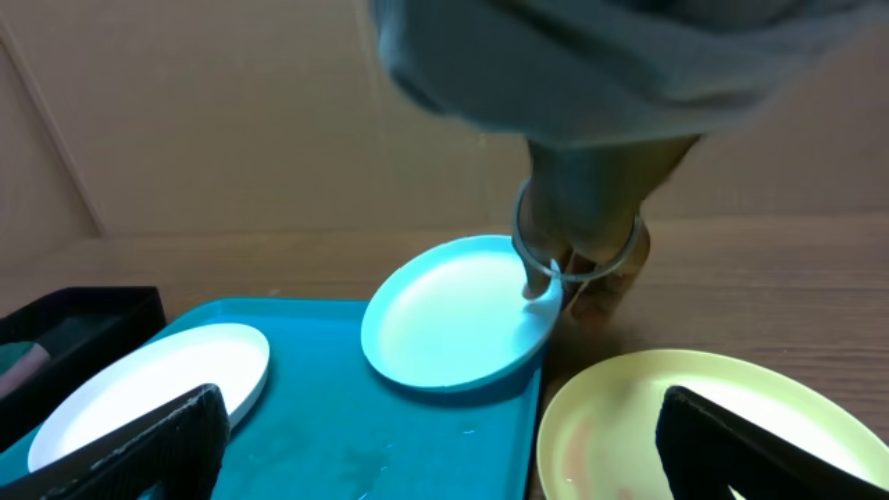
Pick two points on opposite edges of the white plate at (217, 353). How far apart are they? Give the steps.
True size ≈ 18.5 cm
Edges: (53, 413), (268, 365)
Size in pixels = √((268 - 53)² + (413 - 365)²) = 220 px
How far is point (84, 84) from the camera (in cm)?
76.9
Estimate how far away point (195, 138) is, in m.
0.749
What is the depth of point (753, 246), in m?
0.476
